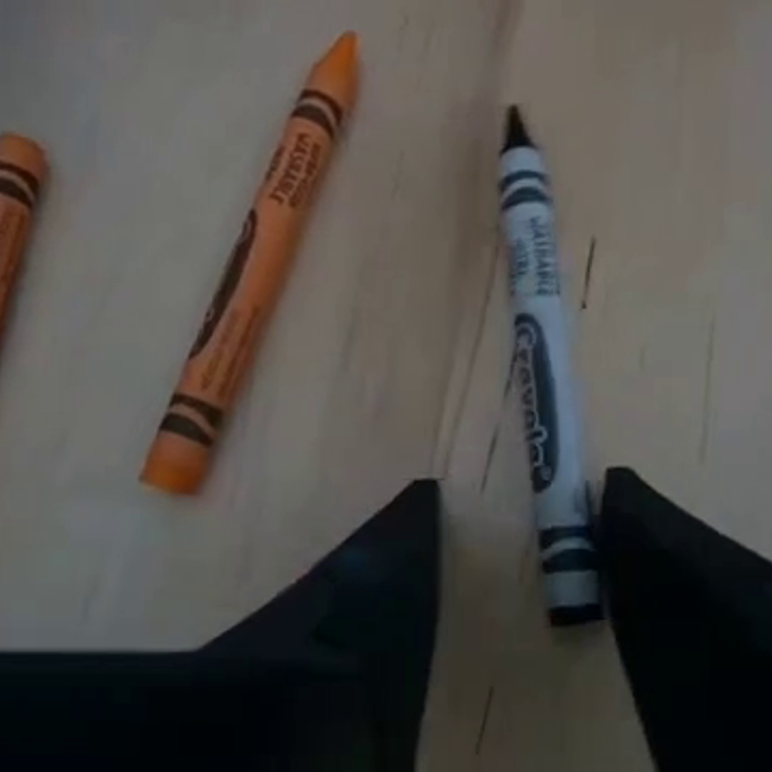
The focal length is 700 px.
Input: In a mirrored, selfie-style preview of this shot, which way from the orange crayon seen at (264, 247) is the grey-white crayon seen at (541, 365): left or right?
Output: left
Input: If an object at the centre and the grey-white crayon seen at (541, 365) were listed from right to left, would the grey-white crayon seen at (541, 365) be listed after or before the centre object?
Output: before
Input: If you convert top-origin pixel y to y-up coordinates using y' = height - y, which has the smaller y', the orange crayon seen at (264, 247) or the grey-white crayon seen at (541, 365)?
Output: the grey-white crayon
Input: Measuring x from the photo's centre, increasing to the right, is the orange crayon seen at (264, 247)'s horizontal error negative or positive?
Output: negative
